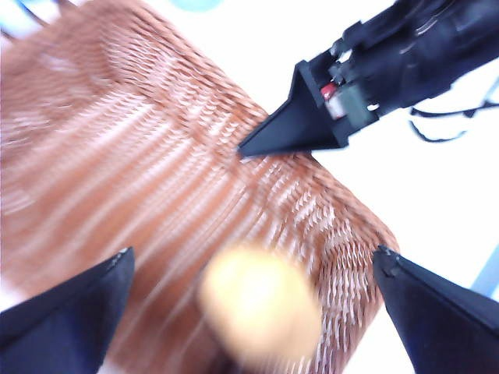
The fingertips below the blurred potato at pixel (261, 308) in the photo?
no
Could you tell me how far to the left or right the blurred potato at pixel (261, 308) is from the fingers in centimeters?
right by 0.2cm
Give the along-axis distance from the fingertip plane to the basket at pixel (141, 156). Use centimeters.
approx. 18.2cm
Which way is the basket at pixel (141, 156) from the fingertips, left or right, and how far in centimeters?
left by 9.9cm
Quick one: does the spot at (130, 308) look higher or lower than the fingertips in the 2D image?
lower
